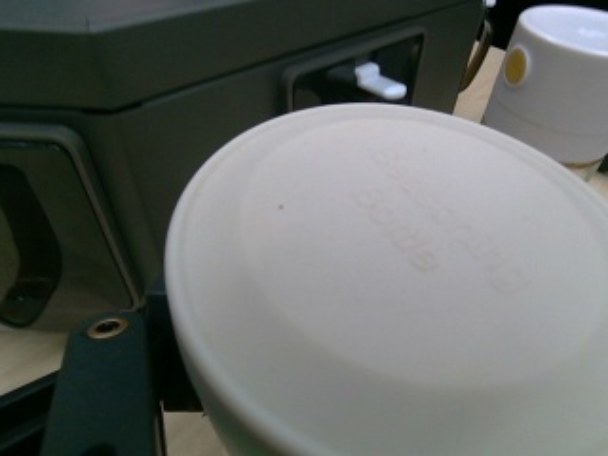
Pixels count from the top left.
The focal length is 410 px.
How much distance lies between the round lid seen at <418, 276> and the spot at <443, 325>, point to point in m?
0.01
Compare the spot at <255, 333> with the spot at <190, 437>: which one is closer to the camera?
spot at <255, 333>
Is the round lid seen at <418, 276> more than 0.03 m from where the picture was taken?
yes
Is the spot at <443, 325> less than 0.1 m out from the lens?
yes
